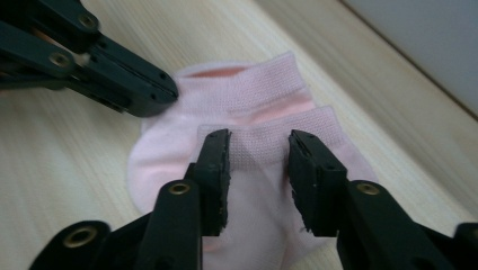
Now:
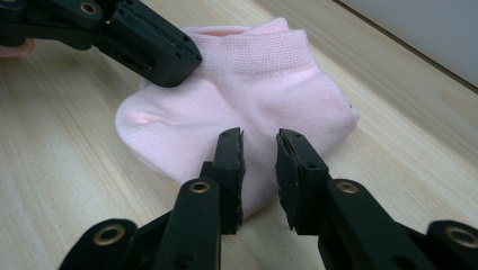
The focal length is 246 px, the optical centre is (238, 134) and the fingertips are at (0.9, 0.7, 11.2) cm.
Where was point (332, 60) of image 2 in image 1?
[341, 88]
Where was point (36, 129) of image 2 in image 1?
[40, 146]
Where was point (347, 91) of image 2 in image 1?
[353, 126]
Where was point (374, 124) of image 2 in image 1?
[377, 165]
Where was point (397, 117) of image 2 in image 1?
[402, 158]
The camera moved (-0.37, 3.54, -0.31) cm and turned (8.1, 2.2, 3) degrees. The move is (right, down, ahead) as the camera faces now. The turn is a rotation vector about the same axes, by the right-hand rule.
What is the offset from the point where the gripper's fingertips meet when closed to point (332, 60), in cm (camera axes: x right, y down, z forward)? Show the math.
Match in image 1: (341, 88)
Lens distortion: small
Corrected for the turn = (341, 88) rotated by (-8.1, -2.2, -3) degrees = (327, 119)
Disparity in y = 119 - 60 = 59 px
Pixels from centre = 119 - 134 = -15 px
Depth = (focal length × move down - pixels from centre × move ahead) / disparity = (246 × 3.54 - (-15) × (-0.31)) / 59 = (870.84 - 4.65) / 59 = 866.19 / 59 = 14.7 cm
Right of the camera = (x - centre x) × depth / focal length = (332 - 238) × 14.7 / 246 = 5.6 cm
Down from the camera = (y - centre y) × depth / focal length = (60 - 134) × 14.7 / 246 = -4.4 cm
Offset = (right, down, depth) - fingertips = (5.6, -4.4, 14.7) - (0.9, 0.7, 11.2) = (4.7, -5.1, 3.5) cm
Would the fingertips close on that exact spot? no
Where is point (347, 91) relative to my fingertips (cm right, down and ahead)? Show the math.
Match in image 1: (353, 126)
Lens distortion: small
Corrected for the turn = (353, 126) rotated by (-8.1, -2.2, -3) degrees = (342, 155)
Disparity in y = 155 - 91 = 64 px
Pixels from centre = 155 - 134 = 21 px
Depth = (focal length × move down - pixels from centre × move ahead) / disparity = (246 × 3.54 - 21 × (-0.31)) / 64 = (870.84 - (-6.51)) / 64 = 877.35 / 64 = 13.7 cm
Right of the camera = (x - centre x) × depth / focal length = (347 - 238) × 13.7 / 246 = 6.1 cm
Down from the camera = (y - centre y) × depth / focal length = (91 - 134) × 13.7 / 246 = -2.4 cm
Offset = (right, down, depth) - fingertips = (6.1, -2.4, 13.7) - (0.9, 0.7, 11.2) = (5.2, -3.1, 2.5) cm
Would the fingertips close on that exact spot? no
